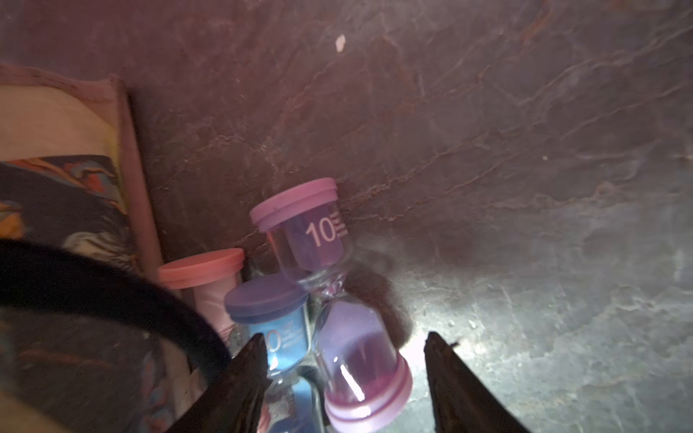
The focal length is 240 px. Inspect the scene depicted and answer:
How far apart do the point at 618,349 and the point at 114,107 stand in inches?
12.41

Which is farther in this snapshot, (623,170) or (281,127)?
(281,127)

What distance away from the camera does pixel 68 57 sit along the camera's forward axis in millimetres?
194

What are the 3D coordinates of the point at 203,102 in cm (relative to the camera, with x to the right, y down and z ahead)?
(-9.1, -6.8, 15.9)

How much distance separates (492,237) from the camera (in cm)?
11.7

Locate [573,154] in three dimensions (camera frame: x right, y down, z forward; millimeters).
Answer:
(100, -24, 105)

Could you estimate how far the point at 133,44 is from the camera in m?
0.17

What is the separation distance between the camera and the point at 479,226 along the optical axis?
0.12m

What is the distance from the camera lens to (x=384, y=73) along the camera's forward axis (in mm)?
125

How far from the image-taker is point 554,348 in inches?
4.49

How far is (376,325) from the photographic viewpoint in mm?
121

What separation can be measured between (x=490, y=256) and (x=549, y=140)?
0.178ft

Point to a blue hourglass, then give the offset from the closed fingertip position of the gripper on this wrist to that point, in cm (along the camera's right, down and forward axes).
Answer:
[278,318], offset (-3.2, -0.3, 2.2)

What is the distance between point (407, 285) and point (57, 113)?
220 millimetres

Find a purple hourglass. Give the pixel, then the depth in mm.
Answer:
(310, 240), 107 mm

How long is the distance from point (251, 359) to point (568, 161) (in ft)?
0.48

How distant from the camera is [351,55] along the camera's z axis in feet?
0.42

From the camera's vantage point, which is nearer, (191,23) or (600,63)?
(600,63)

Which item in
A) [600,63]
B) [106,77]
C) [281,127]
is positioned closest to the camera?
[600,63]
